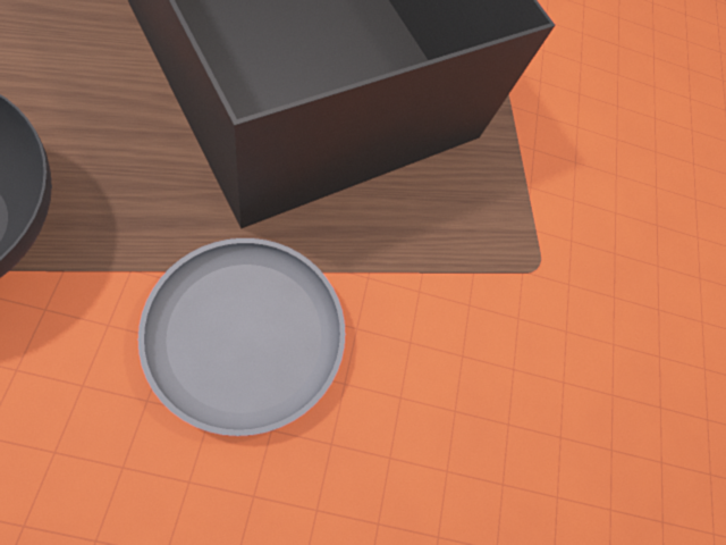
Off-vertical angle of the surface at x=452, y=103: 0°
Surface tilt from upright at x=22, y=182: 52°
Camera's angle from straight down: 23°
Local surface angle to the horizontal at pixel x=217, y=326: 0°
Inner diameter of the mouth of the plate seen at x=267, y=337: 130 mm
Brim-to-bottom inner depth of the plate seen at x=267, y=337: 14 mm
